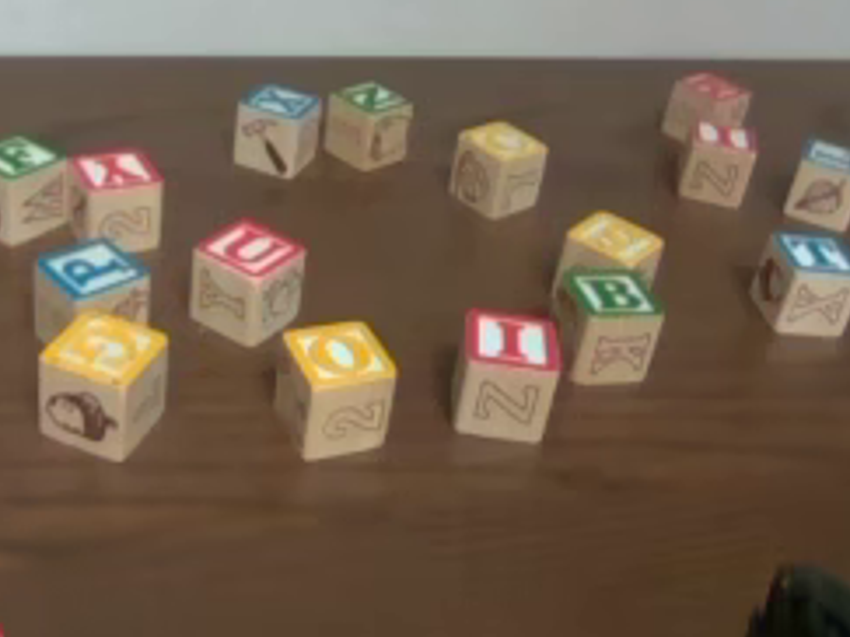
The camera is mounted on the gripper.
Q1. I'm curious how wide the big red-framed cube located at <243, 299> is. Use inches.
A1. About 1.7 in

